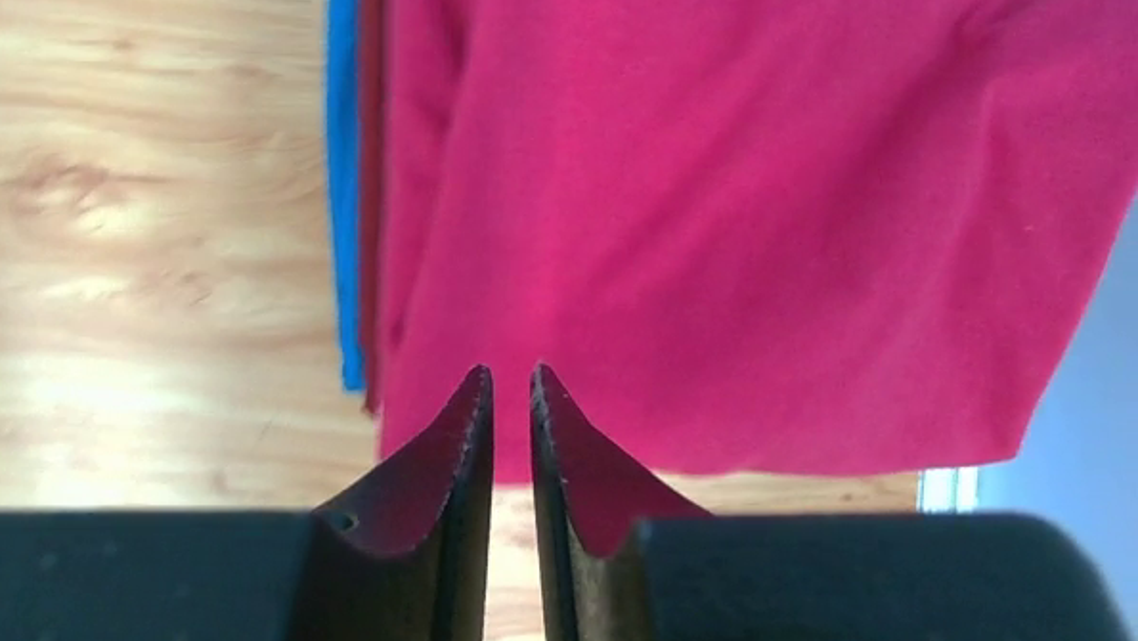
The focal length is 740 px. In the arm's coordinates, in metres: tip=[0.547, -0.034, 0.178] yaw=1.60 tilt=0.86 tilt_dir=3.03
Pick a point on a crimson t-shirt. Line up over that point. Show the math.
Crimson t-shirt: at (718, 155)
Spot straight below the gripper: (476, 353)
Offset right in the picture: about 0.073 m
Offset up in the picture: about 0.059 m
Picture right, in the arm's axes = (cos(yaw), sin(yaw)) = (cos(1.60), sin(1.60)) = (-0.029, 1.000)
Picture up, in the arm's axes = (-sin(yaw), cos(yaw)) = (-1.000, -0.029)
Move = offset right * picture right + offset up * picture up = 0.073 * (-0.029, 1.000) + 0.059 * (-1.000, -0.029) = (-0.061, 0.071) m
New position = tip + move = (0.547, -0.034) + (-0.061, 0.071) = (0.486, 0.037) m
Length of the move = sqrt((-0.061)^2 + 0.071^2) = 0.094 m
Lined up already (within 0.02 m)? 0.094 >= 0.02, so no
